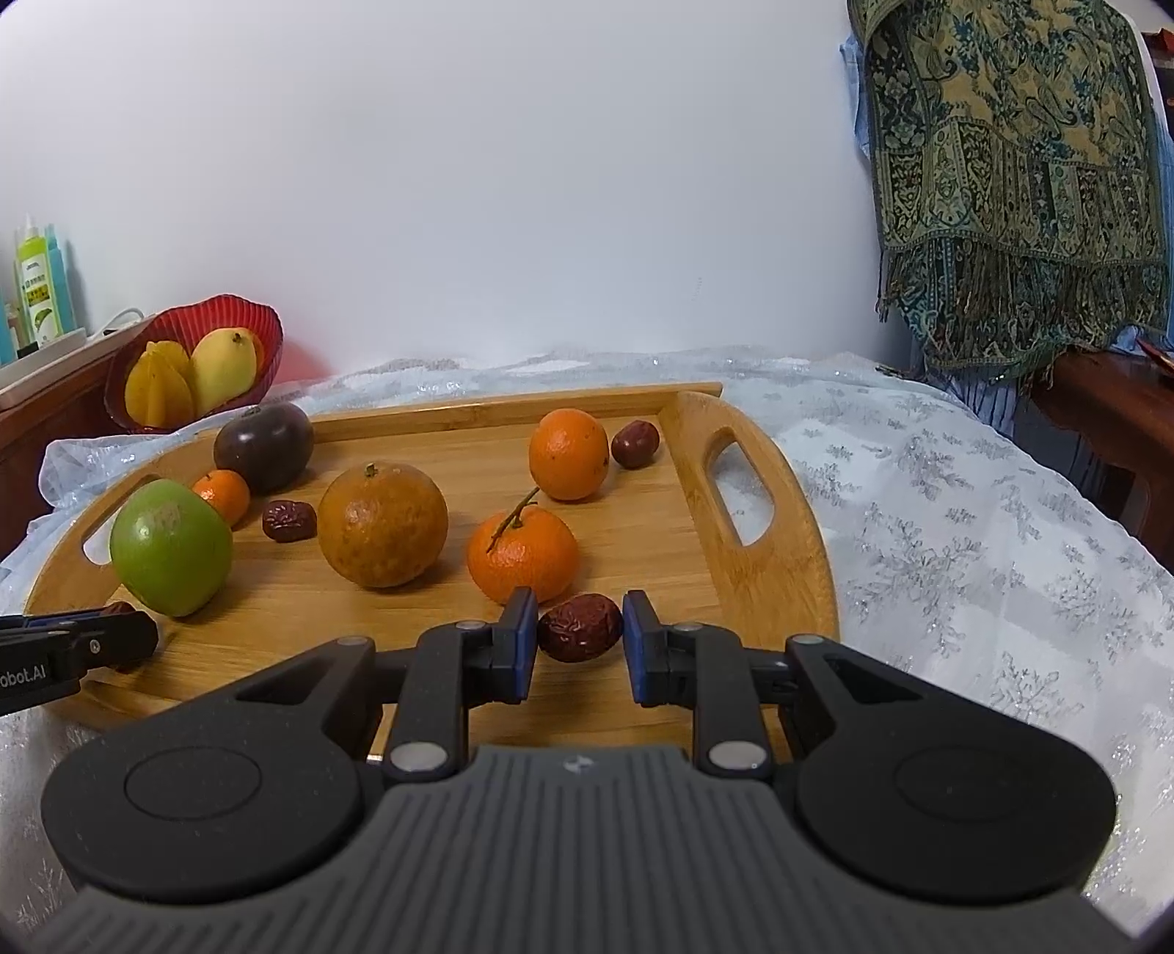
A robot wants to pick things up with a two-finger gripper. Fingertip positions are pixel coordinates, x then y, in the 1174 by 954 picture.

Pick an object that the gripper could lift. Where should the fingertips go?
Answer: [[296, 547], [480, 531]]

